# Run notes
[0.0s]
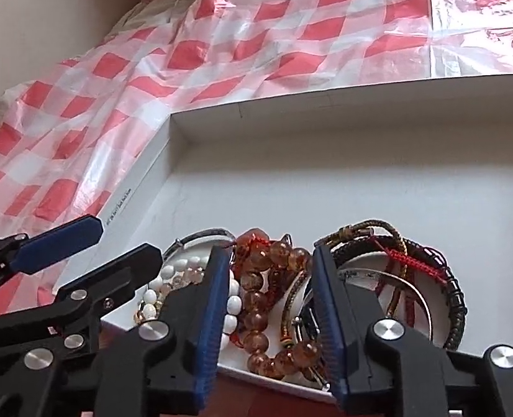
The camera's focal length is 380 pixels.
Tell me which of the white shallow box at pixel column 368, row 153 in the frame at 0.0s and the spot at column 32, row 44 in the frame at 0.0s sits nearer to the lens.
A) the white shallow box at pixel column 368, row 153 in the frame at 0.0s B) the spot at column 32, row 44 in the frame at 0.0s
A)
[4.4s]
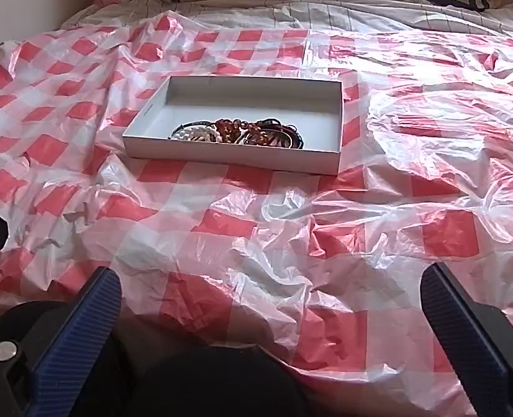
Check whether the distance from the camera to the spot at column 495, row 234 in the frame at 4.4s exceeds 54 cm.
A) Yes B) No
B)
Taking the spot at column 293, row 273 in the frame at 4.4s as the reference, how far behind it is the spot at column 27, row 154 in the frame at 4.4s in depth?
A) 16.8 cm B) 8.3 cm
A)
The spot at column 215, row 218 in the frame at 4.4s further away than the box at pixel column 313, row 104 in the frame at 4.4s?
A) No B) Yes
A)
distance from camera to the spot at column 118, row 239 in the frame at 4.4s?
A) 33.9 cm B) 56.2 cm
A)
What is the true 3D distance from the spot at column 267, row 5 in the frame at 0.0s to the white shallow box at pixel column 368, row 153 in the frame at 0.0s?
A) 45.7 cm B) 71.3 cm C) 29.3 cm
A)
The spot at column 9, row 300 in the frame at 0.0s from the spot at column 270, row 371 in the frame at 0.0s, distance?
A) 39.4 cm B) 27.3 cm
B)
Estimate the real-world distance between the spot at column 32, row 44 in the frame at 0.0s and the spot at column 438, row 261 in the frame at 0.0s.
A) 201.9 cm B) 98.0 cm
B)
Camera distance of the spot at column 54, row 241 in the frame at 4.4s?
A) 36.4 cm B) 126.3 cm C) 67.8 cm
A)
